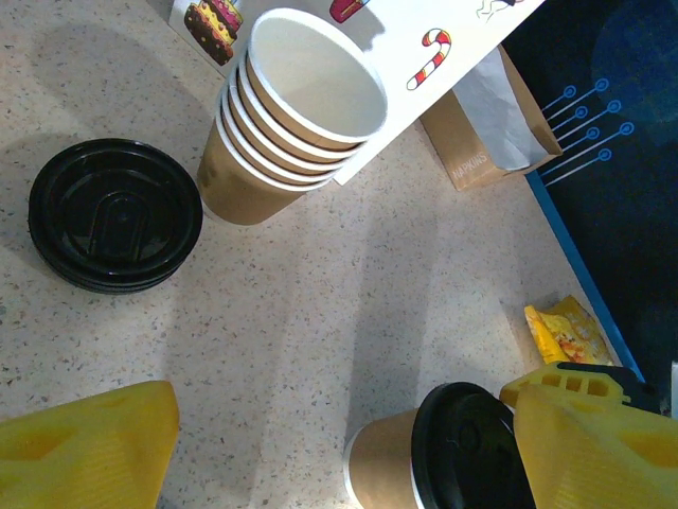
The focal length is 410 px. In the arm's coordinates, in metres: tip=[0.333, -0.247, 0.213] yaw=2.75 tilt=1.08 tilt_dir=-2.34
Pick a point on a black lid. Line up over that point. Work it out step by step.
Black lid: at (117, 207)
Spot straight below the gripper: (154, 444)
Gap right in the picture ≈ -0.056 m
Gap up in the picture ≈ 0.130 m
Picture right, in the arm's axes = (cos(yaw), sin(yaw)) = (cos(2.75), sin(2.75)) = (-0.924, 0.382)
Picture up, in the arm's axes = (-sin(yaw), cos(yaw)) = (-0.382, -0.924)
Move = gap right · picture right + gap up · picture up = -0.056 · (-0.924, 0.382) + 0.130 · (-0.382, -0.924) = (0.002, -0.142) m
Goal = tip + move = (0.333, -0.247) + (0.002, -0.142) = (0.335, -0.389) m
Length of the move = √(0.002² + (-0.142)²) = 0.142 m
Lined up to begin with (within 0.02 m)? 0.142 ≥ 0.02, so no
